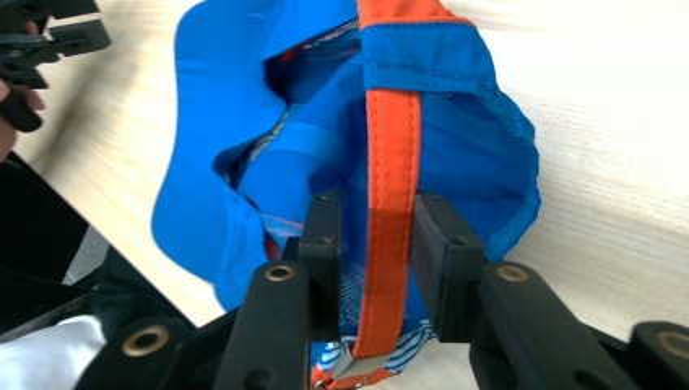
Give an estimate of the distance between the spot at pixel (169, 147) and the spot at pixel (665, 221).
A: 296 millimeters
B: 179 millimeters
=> A: 296 millimeters
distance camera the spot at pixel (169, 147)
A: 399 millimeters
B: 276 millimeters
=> B: 276 millimeters
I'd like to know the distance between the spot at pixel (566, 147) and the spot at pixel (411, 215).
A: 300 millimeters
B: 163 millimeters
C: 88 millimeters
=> C: 88 millimeters
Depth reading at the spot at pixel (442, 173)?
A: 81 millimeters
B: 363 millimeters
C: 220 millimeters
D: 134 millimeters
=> D: 134 millimeters
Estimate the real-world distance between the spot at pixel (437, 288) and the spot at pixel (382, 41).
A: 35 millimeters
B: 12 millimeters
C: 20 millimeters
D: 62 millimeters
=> D: 62 millimeters
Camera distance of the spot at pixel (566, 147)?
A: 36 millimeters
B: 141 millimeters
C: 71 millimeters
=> B: 141 millimeters
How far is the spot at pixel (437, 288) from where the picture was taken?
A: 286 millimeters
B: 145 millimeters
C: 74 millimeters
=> C: 74 millimeters
